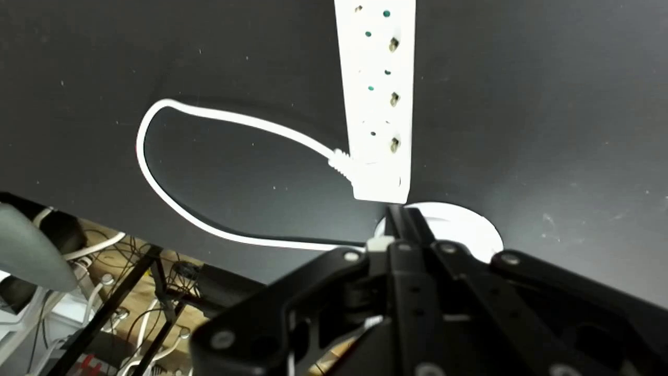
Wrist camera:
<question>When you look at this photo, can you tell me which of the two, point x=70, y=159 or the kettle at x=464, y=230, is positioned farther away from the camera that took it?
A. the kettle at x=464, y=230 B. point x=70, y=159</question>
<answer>B</answer>
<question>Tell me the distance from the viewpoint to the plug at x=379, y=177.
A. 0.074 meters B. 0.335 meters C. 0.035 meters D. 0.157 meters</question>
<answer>B</answer>
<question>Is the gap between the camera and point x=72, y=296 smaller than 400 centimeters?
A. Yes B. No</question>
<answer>A</answer>
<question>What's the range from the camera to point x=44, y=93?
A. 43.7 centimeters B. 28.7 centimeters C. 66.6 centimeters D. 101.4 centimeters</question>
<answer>A</answer>
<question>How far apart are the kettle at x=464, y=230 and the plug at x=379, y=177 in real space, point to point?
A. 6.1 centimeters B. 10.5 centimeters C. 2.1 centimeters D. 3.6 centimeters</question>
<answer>B</answer>
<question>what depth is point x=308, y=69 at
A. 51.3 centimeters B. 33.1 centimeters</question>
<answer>B</answer>
